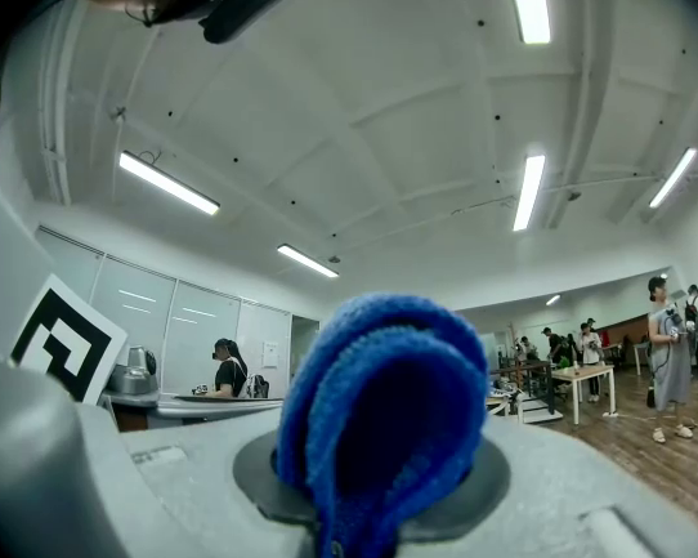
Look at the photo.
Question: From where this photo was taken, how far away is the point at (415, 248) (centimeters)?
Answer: 417.3

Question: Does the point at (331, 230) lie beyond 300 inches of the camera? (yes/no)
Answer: no

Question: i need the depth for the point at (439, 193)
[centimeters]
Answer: 272.1

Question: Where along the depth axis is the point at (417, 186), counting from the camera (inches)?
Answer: 105.0

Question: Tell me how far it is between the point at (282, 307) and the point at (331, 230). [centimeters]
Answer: 183.2

